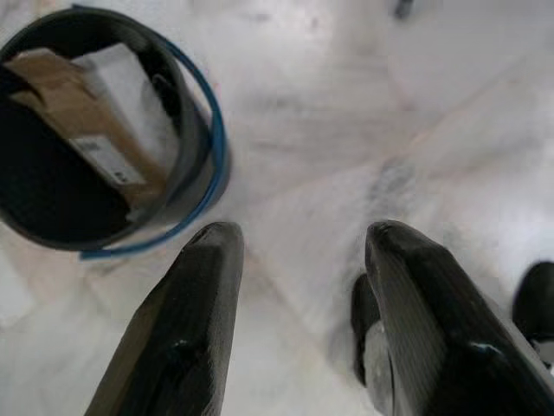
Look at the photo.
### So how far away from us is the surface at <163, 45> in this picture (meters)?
0.363 m.

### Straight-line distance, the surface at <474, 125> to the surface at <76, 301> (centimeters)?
~79.8 cm

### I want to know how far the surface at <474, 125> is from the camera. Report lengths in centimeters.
I'd estimate 61.3 cm.

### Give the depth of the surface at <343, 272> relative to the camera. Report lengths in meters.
The surface at <343, 272> sits about 0.614 m away.

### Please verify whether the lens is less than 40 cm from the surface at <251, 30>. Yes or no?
no

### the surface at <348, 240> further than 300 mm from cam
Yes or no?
yes

